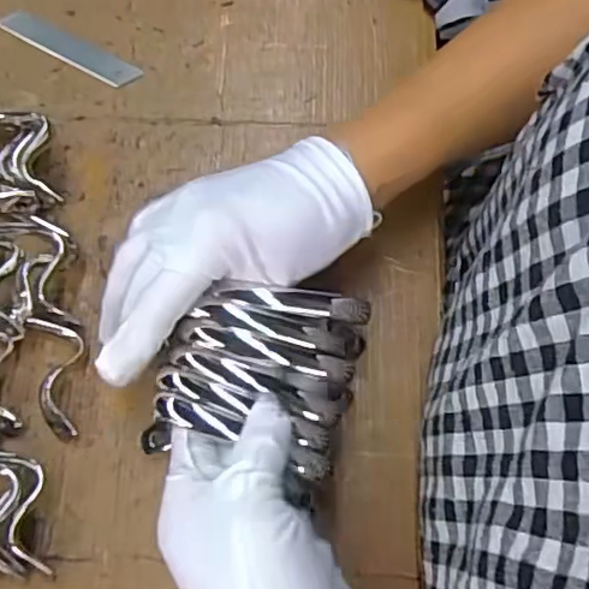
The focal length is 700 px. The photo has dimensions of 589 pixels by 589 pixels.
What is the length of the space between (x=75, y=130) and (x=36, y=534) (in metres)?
0.23

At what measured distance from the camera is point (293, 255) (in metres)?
0.32

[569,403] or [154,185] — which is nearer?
[569,403]

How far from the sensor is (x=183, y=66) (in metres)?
0.43

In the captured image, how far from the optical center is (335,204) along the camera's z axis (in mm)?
323

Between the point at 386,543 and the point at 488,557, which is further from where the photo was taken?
the point at 386,543

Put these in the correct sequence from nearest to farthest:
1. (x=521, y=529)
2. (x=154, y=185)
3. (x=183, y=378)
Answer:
(x=521, y=529) → (x=183, y=378) → (x=154, y=185)

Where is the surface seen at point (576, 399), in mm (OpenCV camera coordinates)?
(82, 30, 211)

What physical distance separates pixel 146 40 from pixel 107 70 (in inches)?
1.33

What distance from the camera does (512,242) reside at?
25.7 centimetres

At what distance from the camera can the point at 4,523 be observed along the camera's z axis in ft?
1.09

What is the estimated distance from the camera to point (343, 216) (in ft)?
1.07

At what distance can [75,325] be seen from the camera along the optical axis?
0.37m

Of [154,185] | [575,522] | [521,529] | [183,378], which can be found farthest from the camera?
[154,185]

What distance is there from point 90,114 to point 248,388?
0.21m

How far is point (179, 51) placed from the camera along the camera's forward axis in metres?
0.43

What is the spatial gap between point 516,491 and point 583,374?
0.161ft

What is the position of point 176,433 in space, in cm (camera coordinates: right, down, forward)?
(-5.2, 6.0, 31.4)

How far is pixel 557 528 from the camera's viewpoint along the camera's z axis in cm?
20.8

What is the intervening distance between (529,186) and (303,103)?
207 mm

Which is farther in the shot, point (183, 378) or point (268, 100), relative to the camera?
point (268, 100)

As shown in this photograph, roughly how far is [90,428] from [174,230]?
12.3cm

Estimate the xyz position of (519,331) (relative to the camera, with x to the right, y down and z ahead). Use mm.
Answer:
(74, 11, 235)
